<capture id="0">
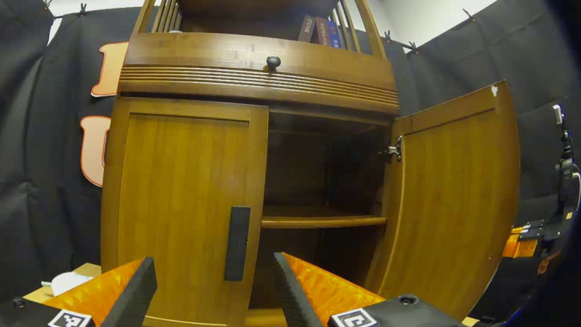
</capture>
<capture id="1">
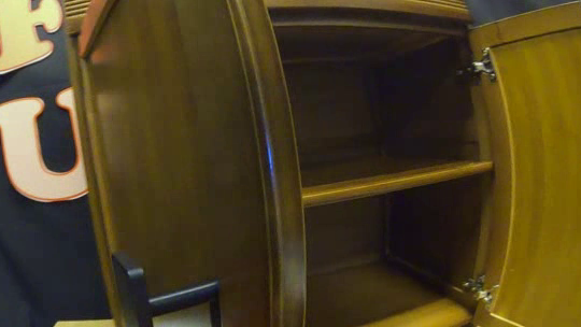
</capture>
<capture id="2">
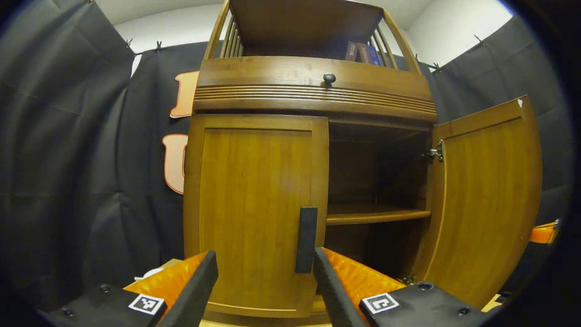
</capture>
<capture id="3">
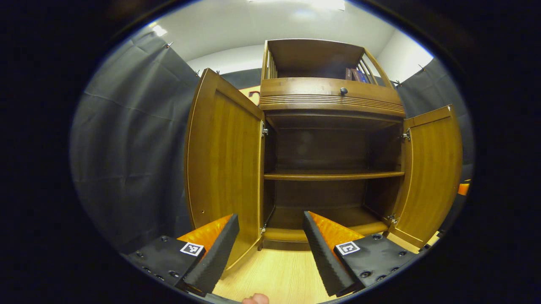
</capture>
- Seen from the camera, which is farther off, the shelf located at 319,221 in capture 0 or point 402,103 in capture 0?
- point 402,103 in capture 0
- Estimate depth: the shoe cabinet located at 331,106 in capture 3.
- 0.382 meters
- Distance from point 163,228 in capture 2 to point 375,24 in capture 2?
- 1.468 meters
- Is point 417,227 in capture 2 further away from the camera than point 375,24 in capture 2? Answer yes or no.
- no
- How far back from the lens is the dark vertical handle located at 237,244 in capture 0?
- 0.379 meters
